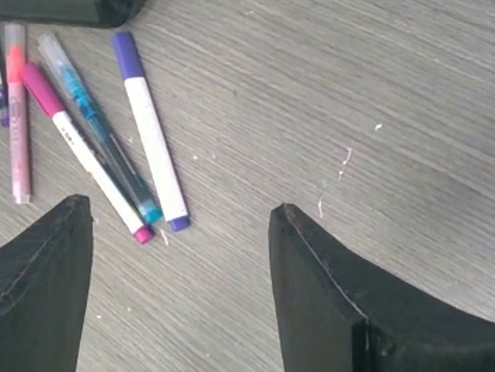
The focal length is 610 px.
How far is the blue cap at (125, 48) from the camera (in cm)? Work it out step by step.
Actual size ≈ 2.9 cm
Endpoints: (120, 33), (134, 77)
Size in the image = √((134 - 120)² + (77 - 33)²) = 46 px
Depth = focal length × actual size / size in the image = 610 × 2.9 / 46 = 38.5 cm
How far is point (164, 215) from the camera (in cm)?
34.4
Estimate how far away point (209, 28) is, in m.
0.344
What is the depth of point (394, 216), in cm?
29.5
